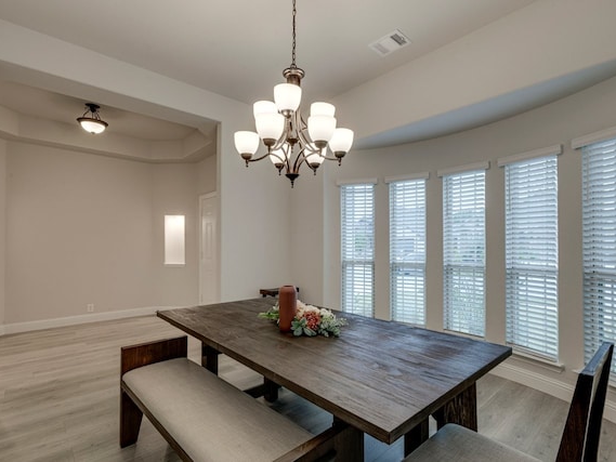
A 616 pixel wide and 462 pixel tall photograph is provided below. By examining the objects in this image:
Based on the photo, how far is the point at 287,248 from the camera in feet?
15.3

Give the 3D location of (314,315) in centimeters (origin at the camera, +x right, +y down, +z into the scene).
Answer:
(4, 51, 198)

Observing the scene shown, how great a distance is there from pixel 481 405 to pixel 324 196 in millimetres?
2822

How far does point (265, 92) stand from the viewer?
12.8ft

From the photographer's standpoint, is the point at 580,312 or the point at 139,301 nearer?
the point at 580,312

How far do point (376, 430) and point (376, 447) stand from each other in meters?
1.40

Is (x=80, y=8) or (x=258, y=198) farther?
(x=258, y=198)

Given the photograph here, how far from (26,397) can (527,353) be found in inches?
174

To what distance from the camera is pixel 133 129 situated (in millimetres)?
5108

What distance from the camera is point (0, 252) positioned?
4586mm

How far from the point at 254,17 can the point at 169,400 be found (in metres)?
2.81

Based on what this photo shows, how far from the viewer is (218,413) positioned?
1.57 metres

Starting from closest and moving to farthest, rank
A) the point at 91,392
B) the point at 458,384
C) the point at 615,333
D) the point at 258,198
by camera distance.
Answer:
the point at 458,384, the point at 615,333, the point at 91,392, the point at 258,198

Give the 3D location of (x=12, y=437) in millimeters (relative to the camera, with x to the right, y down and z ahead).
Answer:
(-2003, 1401, 2198)

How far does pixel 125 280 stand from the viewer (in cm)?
566

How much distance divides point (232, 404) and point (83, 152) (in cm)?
531

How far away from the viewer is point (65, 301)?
5103 millimetres

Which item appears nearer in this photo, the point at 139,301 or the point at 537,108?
the point at 537,108

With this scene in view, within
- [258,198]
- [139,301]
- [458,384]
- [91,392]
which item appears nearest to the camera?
[458,384]

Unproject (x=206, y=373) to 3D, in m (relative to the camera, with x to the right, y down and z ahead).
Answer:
(-0.64, 0.90, 2.04)

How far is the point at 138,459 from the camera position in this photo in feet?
6.49

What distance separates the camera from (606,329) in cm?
249

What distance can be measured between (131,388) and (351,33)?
3.15 metres
